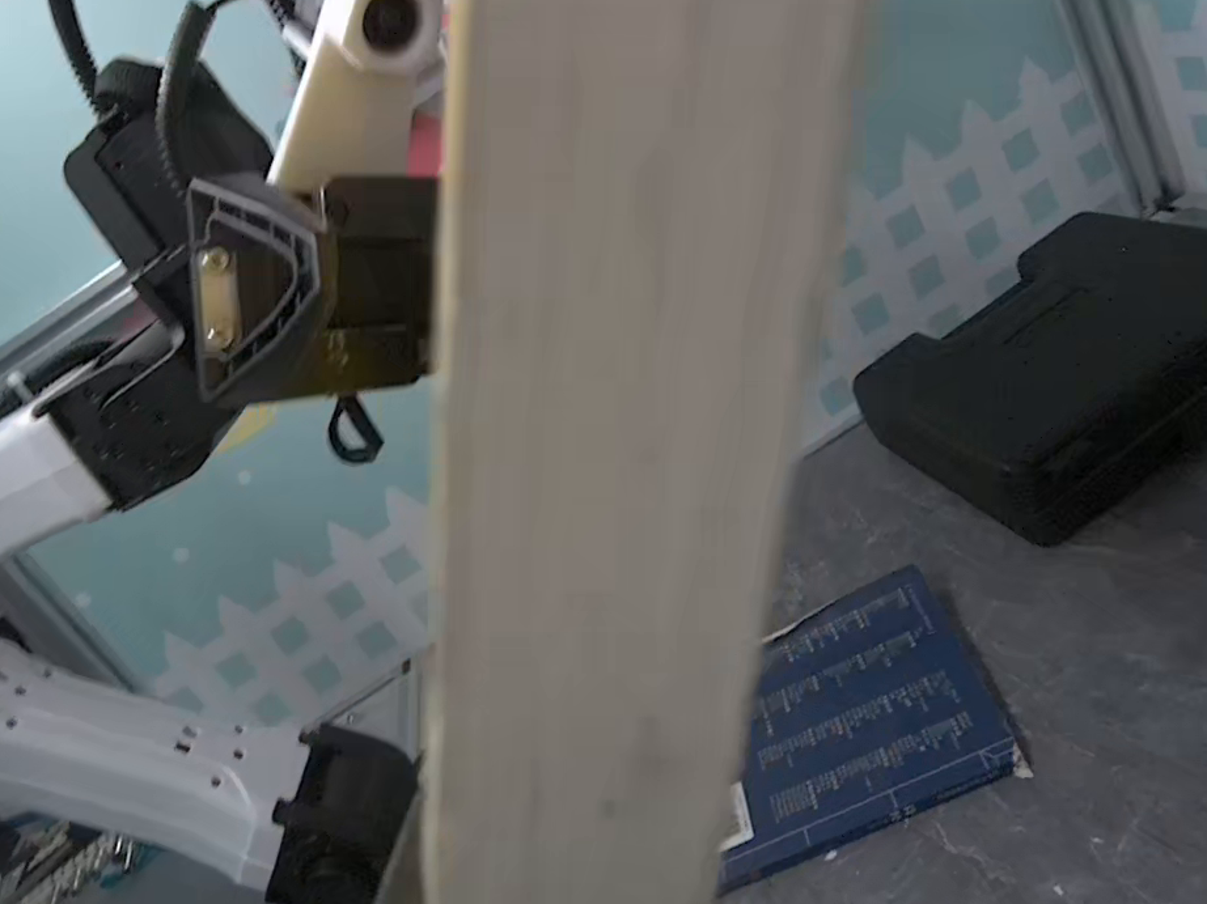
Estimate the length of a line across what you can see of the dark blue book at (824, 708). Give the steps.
Real size ≈ 12.5 cm
Opposite edges: (790, 628), (875, 829)
Apparent size = √((875 - 790)² + (829 - 628)²) = 218 px
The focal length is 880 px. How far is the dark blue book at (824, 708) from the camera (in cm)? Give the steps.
Depth = focal length · real size / apparent size = 880 · 12.5 / 218 = 50.5 cm
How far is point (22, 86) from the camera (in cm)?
66.9
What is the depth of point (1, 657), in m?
0.471
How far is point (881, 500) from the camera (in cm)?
65.8
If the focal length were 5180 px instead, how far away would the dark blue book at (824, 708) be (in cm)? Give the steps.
Depth = focal length · real size / apparent size = 5180 · 12.5 / 218 = 297.0 cm
